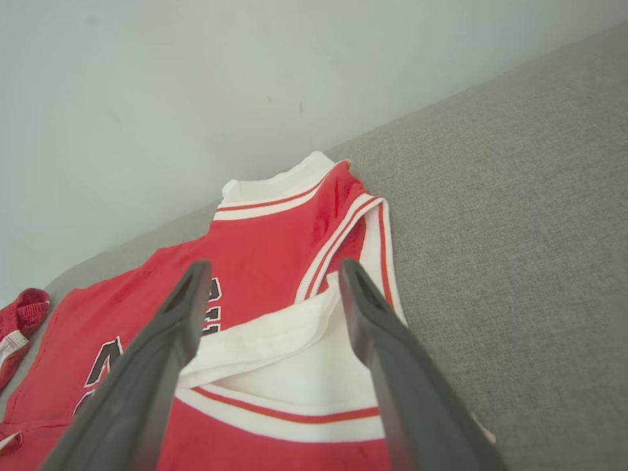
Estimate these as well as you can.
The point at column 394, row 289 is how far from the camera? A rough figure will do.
That's 185 mm.
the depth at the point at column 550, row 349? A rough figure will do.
Its depth is about 139 mm.
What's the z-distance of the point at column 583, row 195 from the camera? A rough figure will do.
Roughly 175 mm from the viewpoint.
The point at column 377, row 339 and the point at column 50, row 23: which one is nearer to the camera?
Closer: the point at column 377, row 339
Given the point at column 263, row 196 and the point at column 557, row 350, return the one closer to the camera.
Going with the point at column 557, row 350.
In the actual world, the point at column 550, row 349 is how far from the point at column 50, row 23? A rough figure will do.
Around 594 mm.
